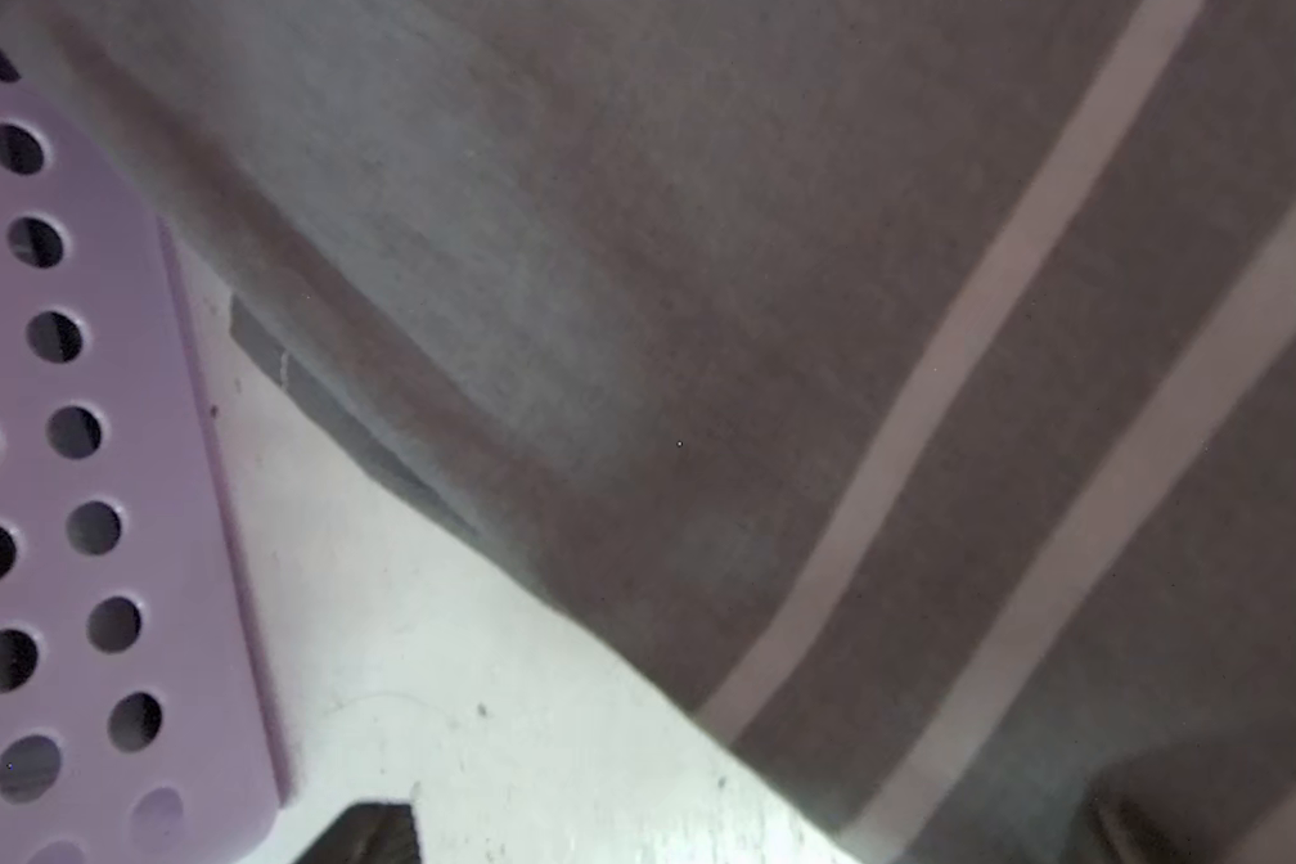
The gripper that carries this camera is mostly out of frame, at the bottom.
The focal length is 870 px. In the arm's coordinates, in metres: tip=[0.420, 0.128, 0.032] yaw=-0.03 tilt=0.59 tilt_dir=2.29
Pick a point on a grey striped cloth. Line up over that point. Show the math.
Grey striped cloth: pixel (1121, 160)
Where the gripper would land: (813, 800)
Gap right in the picture ≈ 0.034 m
Gap up in the picture ≈ 0.070 m
Picture right, in the arm's axes = (cos(yaw), sin(yaw)) = (cos(-0.03), sin(-0.03)) = (1.000, -0.030)
Picture up, in the arm's axes = (-sin(yaw), cos(yaw)) = (0.030, 1.000)
Move = gap right * picture right + gap up * picture up = 0.034 * (1.000, -0.030) + 0.070 * (0.030, 1.000) = (0.036, 0.069) m
Goal = tip + move = (0.420, 0.128) + (0.036, 0.069) = (0.456, 0.197) m
Length of the move = sqrt(0.036^2 + 0.069^2) = 0.078 m
Lined up before the move (within 0.02 m)? 0.078 >= 0.02, so no
